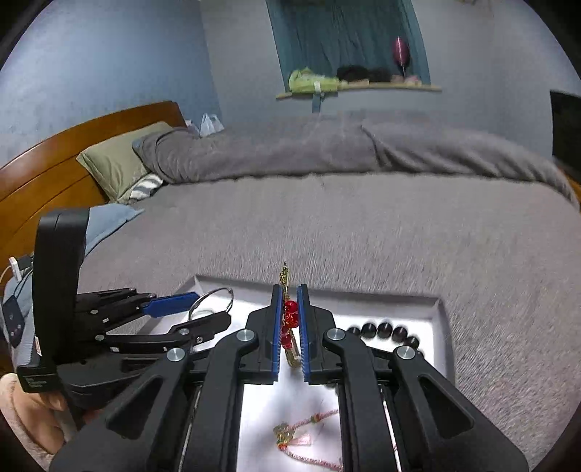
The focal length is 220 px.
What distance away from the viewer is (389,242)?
299 millimetres

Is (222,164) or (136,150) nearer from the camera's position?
(222,164)

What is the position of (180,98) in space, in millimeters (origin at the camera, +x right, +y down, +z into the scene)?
(-951, -1234, 1534)

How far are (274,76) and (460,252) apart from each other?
7.423 ft

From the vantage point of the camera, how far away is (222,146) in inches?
34.38

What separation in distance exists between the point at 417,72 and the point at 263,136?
1.893 meters

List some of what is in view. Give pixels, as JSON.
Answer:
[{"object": "red-and-gold ornament", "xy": [289, 320]}]

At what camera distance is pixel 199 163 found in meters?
0.830

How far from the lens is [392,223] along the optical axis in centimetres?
33.9

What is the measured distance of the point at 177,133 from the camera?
1040mm

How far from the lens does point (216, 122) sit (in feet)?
6.115

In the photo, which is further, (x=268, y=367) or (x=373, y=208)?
(x=373, y=208)

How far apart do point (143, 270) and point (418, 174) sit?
67.5 cm

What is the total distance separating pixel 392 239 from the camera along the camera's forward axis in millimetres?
304

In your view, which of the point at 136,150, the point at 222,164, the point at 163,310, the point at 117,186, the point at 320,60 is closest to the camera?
the point at 163,310

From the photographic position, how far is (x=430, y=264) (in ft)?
0.790

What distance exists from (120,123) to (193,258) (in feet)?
4.373

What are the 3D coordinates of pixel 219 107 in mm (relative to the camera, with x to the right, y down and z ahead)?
(-748, -1427, 2067)
